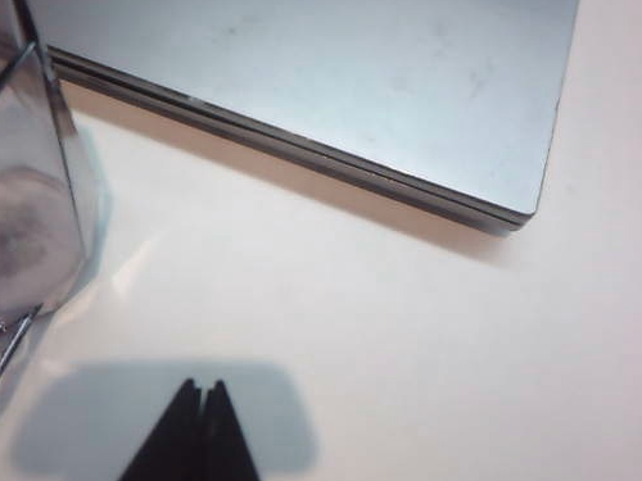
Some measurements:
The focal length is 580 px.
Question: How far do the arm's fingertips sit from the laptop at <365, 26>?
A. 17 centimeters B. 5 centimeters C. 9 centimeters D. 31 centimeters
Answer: A. 17 centimeters

